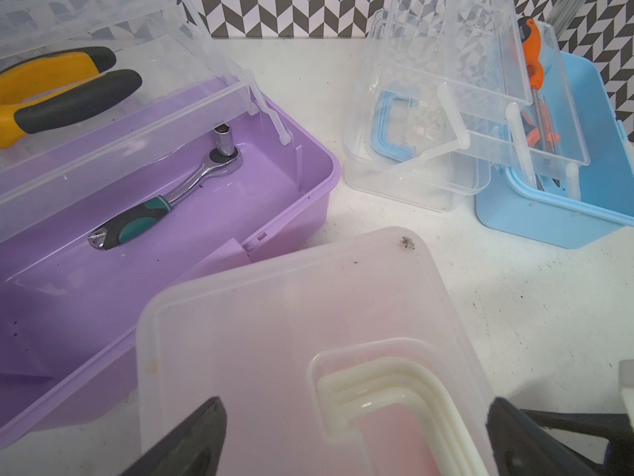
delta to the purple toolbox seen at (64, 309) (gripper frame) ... 22.5 cm to the left, 5.3 cm down, 11.2 cm forward
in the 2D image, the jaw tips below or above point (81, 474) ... above
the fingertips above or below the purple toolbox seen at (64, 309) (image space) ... below
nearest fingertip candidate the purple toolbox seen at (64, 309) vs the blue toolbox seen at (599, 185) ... the purple toolbox
